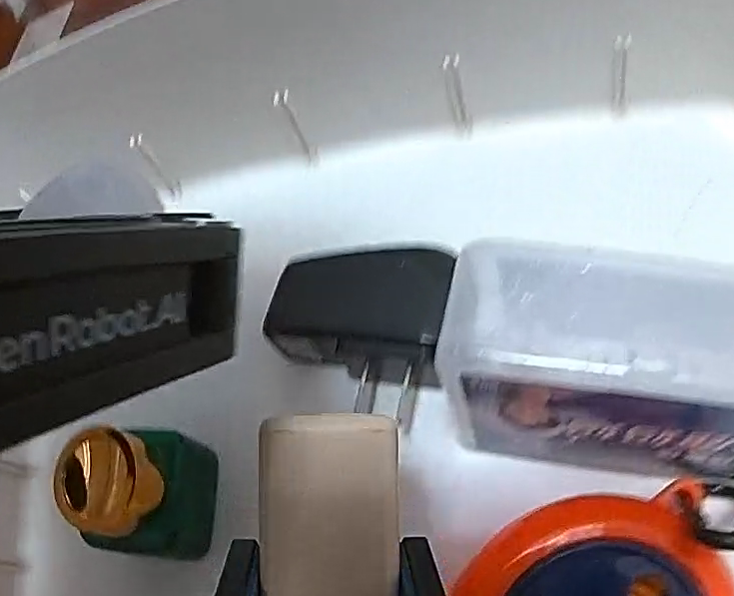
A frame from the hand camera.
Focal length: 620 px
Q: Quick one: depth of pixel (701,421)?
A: 11.3 centimetres
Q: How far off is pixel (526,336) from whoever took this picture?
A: 12.2 centimetres
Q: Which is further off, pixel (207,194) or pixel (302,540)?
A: pixel (207,194)
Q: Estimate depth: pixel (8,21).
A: 100.6 centimetres
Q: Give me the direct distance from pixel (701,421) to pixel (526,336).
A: 4.2 centimetres
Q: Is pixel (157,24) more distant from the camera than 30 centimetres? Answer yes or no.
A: no
